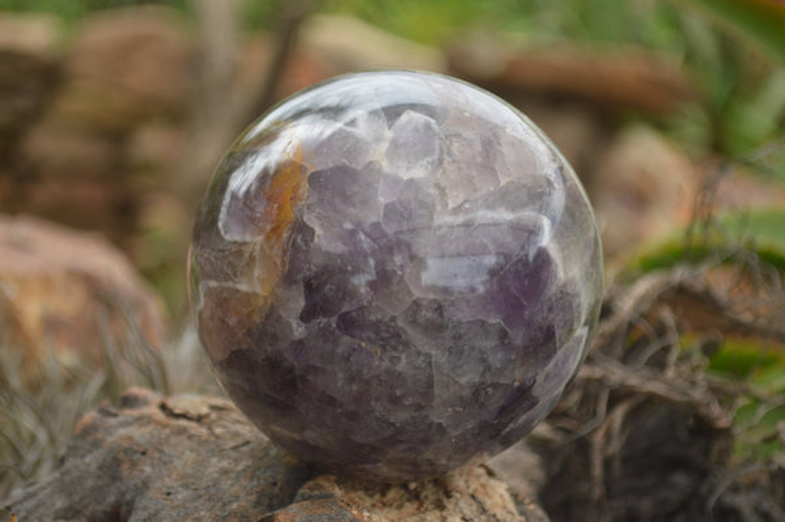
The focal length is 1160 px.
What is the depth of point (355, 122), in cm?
35.0
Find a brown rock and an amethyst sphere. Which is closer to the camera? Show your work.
Brown rock: pixel (575, 73), depth ≈ 89.7 cm
Amethyst sphere: pixel (394, 275), depth ≈ 34.1 cm
Comparison: 34.1 < 89.7
Closer to the camera: amethyst sphere
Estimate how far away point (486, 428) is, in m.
0.35
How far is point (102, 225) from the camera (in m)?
1.01
